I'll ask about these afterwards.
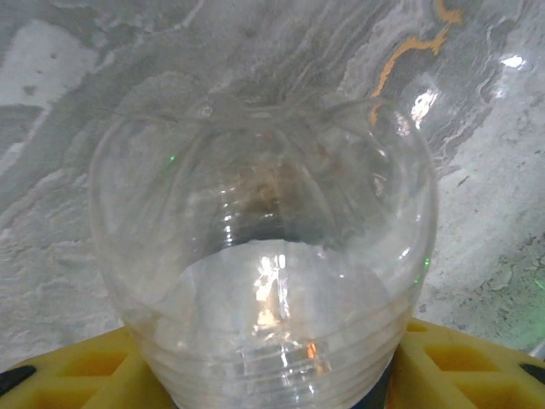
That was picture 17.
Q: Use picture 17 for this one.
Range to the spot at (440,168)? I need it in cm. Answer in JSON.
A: {"answer_cm": 11}
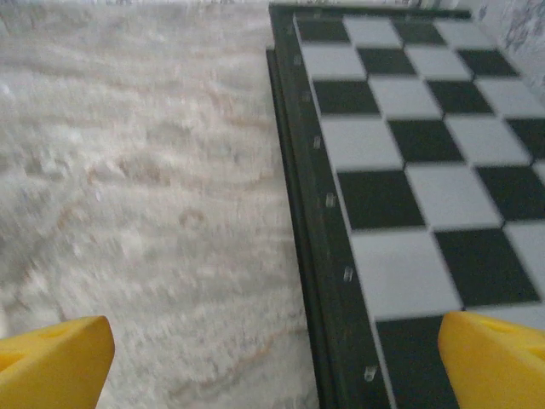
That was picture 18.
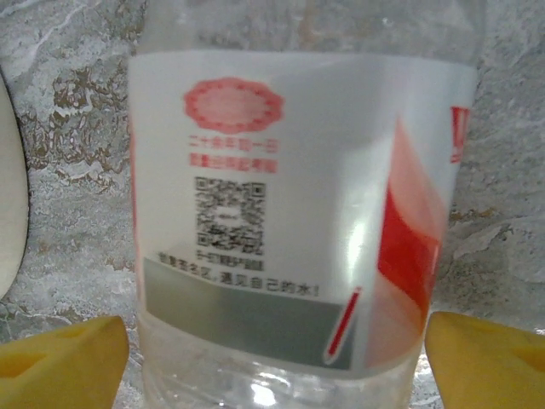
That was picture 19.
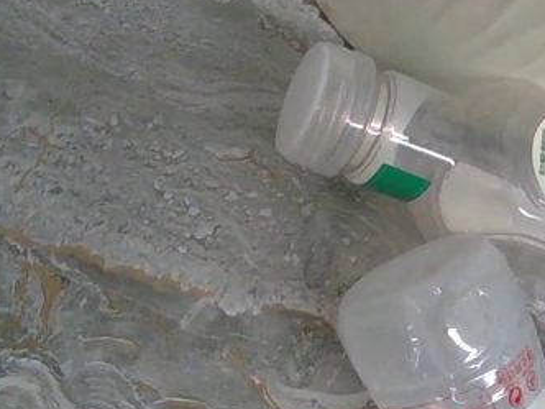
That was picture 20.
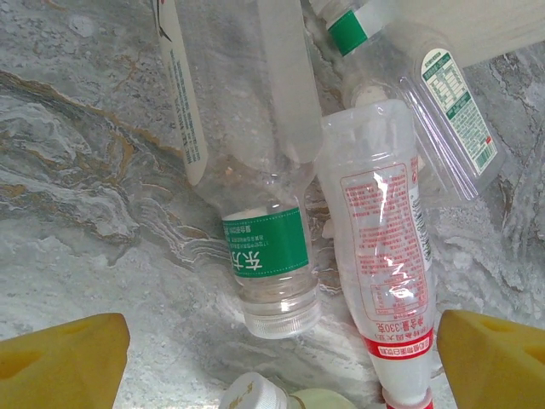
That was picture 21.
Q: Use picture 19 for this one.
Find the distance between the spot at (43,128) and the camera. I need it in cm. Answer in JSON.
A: {"answer_cm": 15}
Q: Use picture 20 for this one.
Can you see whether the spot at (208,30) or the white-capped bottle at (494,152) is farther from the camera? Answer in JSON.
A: {"answer": "spot at (208,30)"}
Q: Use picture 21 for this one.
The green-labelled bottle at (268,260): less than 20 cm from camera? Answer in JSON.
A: {"answer": true}
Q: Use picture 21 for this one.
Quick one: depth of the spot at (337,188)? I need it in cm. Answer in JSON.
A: {"answer_cm": 17}
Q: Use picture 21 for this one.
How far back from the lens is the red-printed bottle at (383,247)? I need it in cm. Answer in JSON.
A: {"answer_cm": 17}
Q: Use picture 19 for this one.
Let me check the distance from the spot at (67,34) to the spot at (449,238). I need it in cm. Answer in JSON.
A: {"answer_cm": 16}
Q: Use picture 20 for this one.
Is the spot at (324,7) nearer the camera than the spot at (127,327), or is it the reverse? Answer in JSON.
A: {"answer": "spot at (127,327)"}
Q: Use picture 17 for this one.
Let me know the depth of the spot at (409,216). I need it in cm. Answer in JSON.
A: {"answer_cm": 11}
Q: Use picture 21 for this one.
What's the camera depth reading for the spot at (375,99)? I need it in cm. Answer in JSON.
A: {"answer_cm": 19}
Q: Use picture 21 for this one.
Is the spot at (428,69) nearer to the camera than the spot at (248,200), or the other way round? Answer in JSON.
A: {"answer": "spot at (248,200)"}
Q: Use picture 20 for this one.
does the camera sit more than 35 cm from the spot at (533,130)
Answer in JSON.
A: {"answer": false}
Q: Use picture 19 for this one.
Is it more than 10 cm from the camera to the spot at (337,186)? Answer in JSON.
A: {"answer": false}
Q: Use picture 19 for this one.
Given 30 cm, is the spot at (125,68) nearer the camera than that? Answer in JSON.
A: {"answer": true}
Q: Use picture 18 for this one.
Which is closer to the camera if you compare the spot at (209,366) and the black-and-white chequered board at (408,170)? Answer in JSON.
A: {"answer": "spot at (209,366)"}
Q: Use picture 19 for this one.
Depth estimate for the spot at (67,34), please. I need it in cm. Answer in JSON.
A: {"answer_cm": 13}
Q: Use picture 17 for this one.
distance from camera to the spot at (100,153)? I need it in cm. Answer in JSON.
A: {"answer_cm": 10}
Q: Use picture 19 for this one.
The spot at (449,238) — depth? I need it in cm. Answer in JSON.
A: {"answer_cm": 10}
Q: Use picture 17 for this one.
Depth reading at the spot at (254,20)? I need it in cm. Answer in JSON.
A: {"answer_cm": 9}
